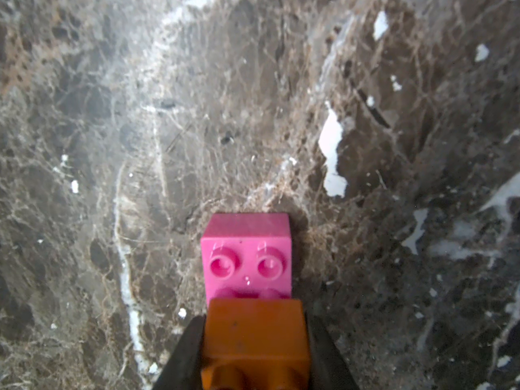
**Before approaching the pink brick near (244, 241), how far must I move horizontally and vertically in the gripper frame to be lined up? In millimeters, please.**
Move the gripper 3 millimeters left and 27 millimeters up.

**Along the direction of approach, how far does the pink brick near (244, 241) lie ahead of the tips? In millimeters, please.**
That'd be 11 millimeters.

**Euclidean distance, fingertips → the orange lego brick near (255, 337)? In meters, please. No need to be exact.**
0.02 meters, roughly.

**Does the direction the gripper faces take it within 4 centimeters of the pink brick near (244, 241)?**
yes

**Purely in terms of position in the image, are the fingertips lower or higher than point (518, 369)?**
In the image, the fingertips appear higher than point (518, 369).

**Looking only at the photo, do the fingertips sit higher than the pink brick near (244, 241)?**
No.

